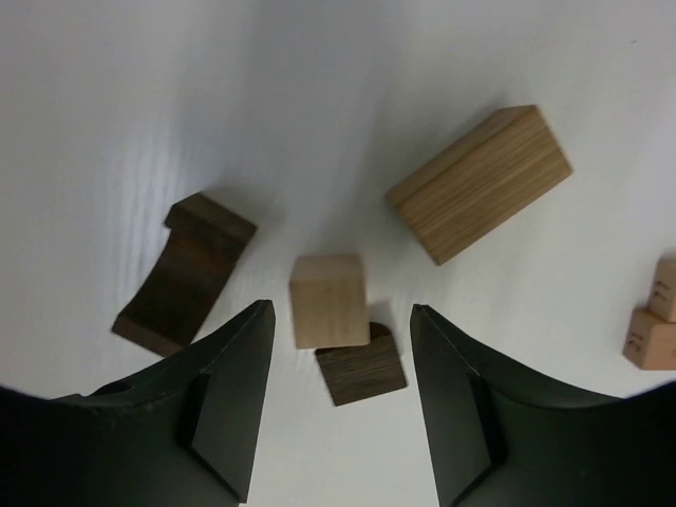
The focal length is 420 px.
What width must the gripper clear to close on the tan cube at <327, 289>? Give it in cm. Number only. 2.8
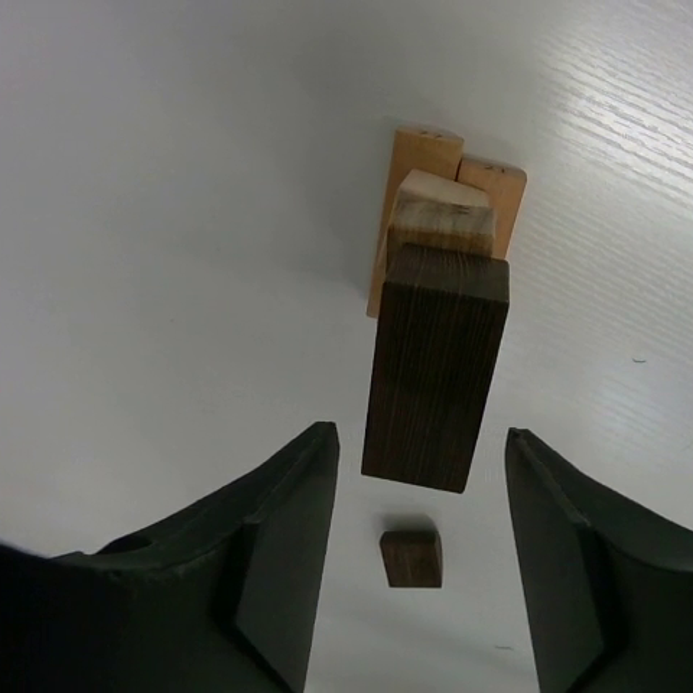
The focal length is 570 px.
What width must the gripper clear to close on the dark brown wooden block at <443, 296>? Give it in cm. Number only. 2.9
